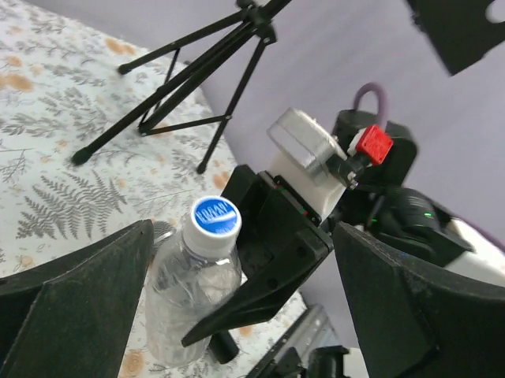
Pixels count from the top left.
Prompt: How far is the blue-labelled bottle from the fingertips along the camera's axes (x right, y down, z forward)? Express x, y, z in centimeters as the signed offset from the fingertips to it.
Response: (-2.9, 3.1, 3.7)

